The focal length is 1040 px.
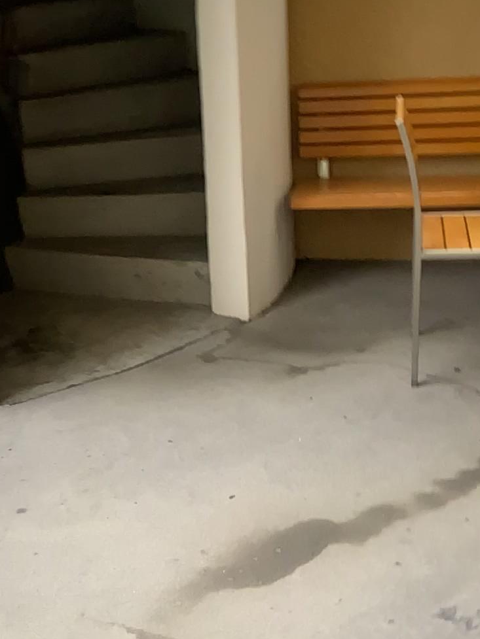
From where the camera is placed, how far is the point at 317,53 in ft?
14.0

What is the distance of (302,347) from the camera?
3622 millimetres

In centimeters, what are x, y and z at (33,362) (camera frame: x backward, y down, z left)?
(-363, 15, 72)

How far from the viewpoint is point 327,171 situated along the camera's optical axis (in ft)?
14.1

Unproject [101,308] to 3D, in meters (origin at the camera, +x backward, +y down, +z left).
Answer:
(-4.10, -0.04, 0.55)

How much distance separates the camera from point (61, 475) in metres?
2.87

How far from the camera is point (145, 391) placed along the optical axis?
3.35m

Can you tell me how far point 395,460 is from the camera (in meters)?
2.85

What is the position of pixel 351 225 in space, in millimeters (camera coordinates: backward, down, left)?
(-4525, -411, -485)

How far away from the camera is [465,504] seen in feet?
8.65

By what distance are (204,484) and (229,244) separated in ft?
4.22

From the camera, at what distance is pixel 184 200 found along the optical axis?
443cm

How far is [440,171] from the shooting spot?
13.9 feet
